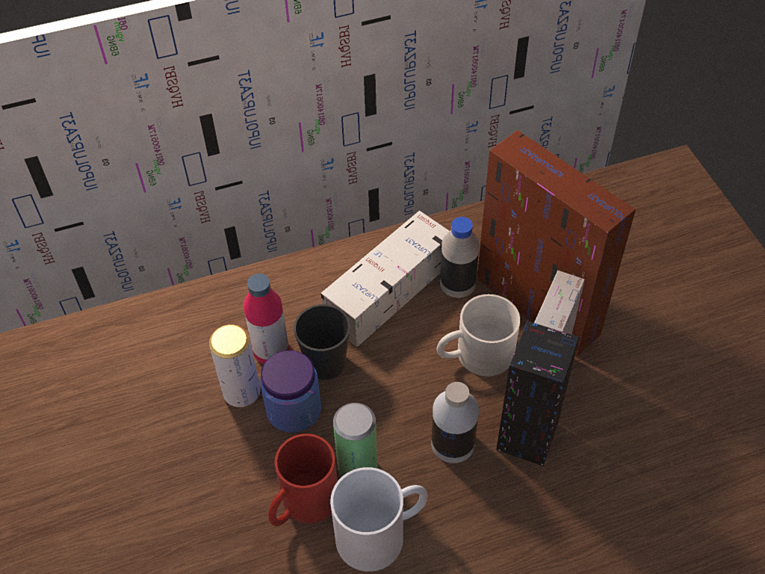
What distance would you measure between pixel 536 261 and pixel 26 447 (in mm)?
745

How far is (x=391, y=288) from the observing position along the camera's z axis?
1.44 meters

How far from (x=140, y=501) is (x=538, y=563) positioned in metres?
0.52

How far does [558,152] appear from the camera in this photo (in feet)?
6.44

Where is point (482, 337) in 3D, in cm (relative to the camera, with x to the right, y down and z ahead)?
(14.7, 7.4, 146.5)

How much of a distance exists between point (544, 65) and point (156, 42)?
68.6 cm

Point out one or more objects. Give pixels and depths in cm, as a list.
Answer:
- box (388, 276): 145.1 cm
- mug (370, 512): 130.3 cm

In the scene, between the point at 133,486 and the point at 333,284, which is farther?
the point at 333,284

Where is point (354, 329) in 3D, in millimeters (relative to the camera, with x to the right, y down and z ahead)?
(-40, 61, 1430)

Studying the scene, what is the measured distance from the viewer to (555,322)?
1.26 m

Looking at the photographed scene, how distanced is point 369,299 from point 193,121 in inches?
17.02

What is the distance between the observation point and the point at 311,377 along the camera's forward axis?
1.31 m

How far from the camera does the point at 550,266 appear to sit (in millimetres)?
1361

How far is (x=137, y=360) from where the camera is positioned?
145.5cm

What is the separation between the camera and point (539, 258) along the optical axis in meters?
1.37

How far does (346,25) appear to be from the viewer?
1.55 metres

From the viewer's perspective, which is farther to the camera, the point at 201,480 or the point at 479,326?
the point at 479,326

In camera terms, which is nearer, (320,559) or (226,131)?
(320,559)
